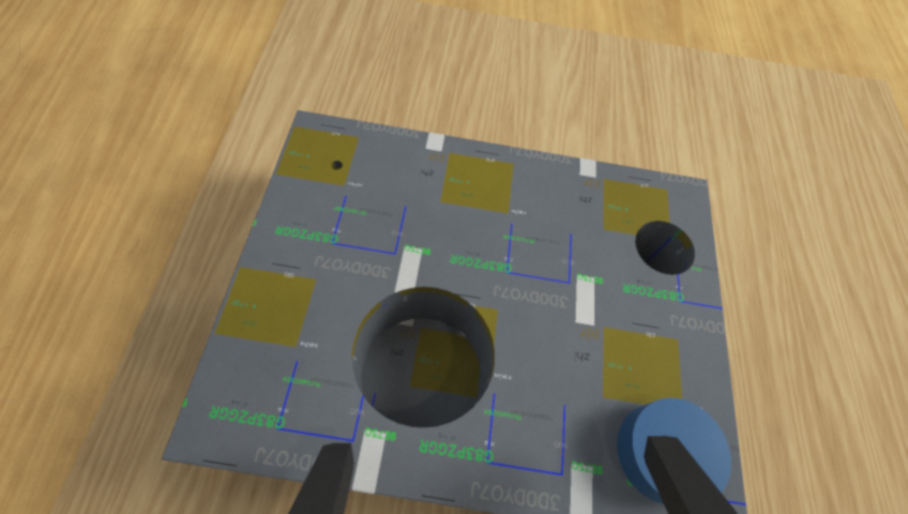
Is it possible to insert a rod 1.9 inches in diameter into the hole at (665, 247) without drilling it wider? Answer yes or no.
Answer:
No
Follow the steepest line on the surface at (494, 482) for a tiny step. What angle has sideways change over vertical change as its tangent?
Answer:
90°
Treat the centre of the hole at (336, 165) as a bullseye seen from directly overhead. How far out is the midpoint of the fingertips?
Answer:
5.4 inches
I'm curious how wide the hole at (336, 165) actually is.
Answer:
0.2 inches
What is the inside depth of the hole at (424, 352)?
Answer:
1.6 inches
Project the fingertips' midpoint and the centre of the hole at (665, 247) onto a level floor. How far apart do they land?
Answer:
4.7 inches
